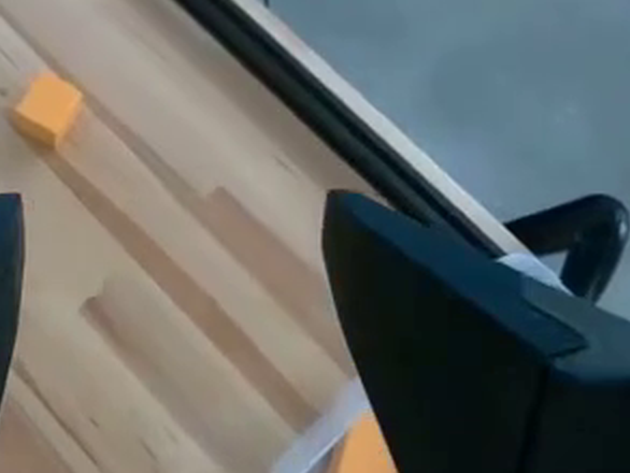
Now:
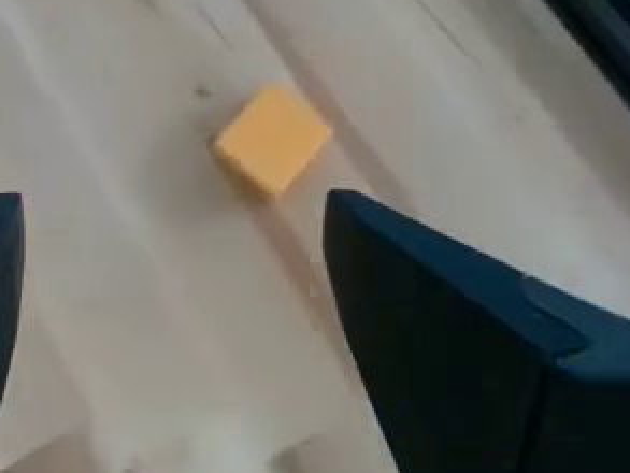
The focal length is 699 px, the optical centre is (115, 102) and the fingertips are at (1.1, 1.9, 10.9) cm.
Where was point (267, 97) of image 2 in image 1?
[40, 82]
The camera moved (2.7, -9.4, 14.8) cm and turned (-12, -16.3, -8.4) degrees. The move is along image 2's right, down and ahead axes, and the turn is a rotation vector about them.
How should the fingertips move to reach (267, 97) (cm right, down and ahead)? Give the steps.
In image 1: (40, 82)
Lens distortion: small
With the camera's turn undone = (40, 82) rotated by (12, 16.3, 8.4) degrees = (256, -65)
Shift in y = -65 - 97 = -162 px
Pixels from centre = -65 - 102 = -167 px
Depth = (focal length * move down - pixels from centre * move ahead) / shift = (699 * (-9.4) - (-167) * 14.8) / (-162) = (-6570.6 - (-2471.6)) / (-162) = -4099 / (-162) = 25.3 cm
Right of the camera = (x - centre x) * depth / focal length = (267 - 115) * 25.3 / 699 = 5.5 cm
Down from the camera = (y - centre y) * depth / focal length = (97 - 102) * 25.3 / 699 = -0.2 cm
Offset = (right, down, depth) - fingertips = (5.5, -0.2, 25.3) - (1.1, 1.9, 10.9) = (4.4, -2.1, 14.4) cm
If I closed now, would that point be between the fingertips? no
